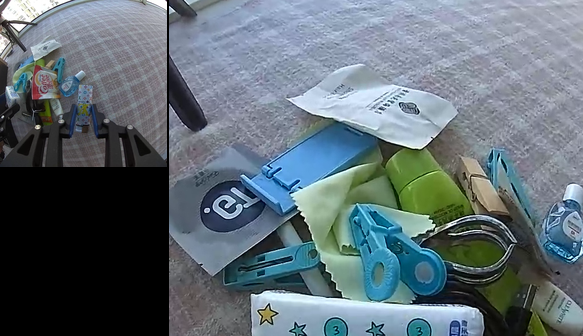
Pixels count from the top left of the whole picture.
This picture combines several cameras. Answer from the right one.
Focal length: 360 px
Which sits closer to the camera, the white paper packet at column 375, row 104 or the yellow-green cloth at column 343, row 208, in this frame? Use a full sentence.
Of the yellow-green cloth at column 343, row 208 and the white paper packet at column 375, row 104, the one nearer the lens is the yellow-green cloth.

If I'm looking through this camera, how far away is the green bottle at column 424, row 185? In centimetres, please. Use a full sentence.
The camera is separated from the green bottle at column 424, row 185 by 18.0 cm.

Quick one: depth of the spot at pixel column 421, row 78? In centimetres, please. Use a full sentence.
The distance from the camera to the spot at pixel column 421, row 78 is 26.9 cm.

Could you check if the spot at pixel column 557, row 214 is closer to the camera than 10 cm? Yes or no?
No.

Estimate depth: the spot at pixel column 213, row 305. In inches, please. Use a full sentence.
Along the camera's viewing axis, the spot at pixel column 213, row 305 is 6.1 in out.

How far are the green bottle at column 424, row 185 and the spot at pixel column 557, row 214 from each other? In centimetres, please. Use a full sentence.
The distance from the green bottle at column 424, row 185 to the spot at pixel column 557, row 214 is 8.4 cm.

